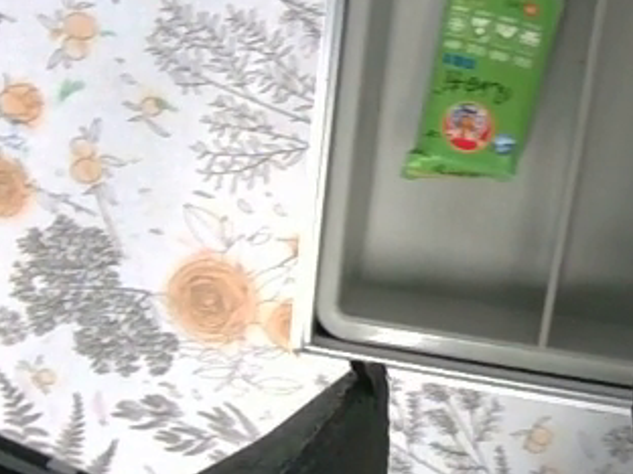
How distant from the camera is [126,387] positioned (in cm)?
43.5

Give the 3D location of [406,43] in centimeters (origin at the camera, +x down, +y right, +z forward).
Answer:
(-6.3, 3.0, 28.7)

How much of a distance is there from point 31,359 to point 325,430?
1.185ft

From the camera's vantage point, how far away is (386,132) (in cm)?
29.5

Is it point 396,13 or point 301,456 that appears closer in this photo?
point 301,456

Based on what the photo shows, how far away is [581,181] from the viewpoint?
0.281 m

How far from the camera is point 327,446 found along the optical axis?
105 mm

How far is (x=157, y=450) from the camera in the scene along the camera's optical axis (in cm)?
43.9

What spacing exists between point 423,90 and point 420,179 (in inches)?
1.17

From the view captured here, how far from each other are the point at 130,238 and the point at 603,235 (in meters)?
0.221

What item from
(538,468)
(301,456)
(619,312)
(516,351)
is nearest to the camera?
(301,456)

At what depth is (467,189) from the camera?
29.1cm

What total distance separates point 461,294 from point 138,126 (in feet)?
0.576

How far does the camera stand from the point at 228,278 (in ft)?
1.347

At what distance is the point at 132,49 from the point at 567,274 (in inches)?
8.40

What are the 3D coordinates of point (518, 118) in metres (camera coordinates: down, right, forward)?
(-0.037, 0.062, 0.264)

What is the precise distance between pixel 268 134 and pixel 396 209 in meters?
0.109

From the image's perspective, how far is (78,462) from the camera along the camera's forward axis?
45.1 centimetres

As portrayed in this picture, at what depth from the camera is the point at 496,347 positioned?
0.269 metres

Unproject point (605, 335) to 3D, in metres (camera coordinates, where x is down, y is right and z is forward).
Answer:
(0.033, 0.095, 0.279)

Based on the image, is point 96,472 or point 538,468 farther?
point 96,472

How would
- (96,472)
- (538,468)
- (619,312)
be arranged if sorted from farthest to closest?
(96,472) → (538,468) → (619,312)

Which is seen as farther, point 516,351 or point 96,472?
point 96,472
